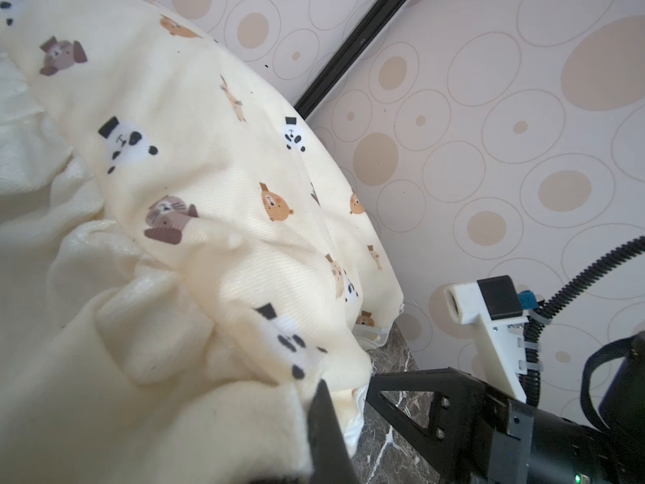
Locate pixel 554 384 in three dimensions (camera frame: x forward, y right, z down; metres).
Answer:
(0.485, 0.386, 0.223)

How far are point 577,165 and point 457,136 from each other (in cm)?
17.2

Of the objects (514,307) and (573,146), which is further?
(573,146)

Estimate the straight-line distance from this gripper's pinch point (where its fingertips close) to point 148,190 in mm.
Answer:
114

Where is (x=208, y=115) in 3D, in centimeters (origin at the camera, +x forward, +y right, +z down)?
(16.7, -7.3, -7.5)

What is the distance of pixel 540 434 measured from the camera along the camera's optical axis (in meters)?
0.18

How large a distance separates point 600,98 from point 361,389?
20.75 inches

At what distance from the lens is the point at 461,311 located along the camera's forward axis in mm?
229

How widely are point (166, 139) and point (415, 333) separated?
1.949ft

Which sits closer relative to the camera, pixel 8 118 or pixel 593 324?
pixel 8 118

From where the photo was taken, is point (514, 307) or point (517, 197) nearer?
point (514, 307)

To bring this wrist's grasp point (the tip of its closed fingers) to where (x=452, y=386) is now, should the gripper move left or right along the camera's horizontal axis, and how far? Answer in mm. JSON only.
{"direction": "right", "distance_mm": 103}

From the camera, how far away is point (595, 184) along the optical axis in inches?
16.63

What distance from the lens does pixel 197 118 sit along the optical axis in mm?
163

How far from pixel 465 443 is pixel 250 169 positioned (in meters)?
0.23

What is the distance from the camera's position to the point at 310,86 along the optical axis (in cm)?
63.4

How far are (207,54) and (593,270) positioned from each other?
0.31 metres

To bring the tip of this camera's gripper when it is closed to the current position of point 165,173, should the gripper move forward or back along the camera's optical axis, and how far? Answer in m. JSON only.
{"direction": "forward", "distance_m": 0.042}

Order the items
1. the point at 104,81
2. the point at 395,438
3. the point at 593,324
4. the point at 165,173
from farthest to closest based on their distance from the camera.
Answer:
1. the point at 593,324
2. the point at 395,438
3. the point at 104,81
4. the point at 165,173

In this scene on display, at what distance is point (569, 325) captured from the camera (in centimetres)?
46.4

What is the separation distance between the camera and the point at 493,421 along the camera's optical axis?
0.626 feet

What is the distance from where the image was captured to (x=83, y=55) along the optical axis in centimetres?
16.2

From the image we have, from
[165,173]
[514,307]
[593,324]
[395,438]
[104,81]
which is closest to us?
[165,173]

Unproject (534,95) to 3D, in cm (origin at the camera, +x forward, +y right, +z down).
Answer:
(44.4, 32.5, -21.2)

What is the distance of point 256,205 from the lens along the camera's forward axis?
0.14m

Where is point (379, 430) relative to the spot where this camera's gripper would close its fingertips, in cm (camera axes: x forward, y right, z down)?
(30.4, 8.8, 20.5)

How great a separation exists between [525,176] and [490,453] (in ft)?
1.40
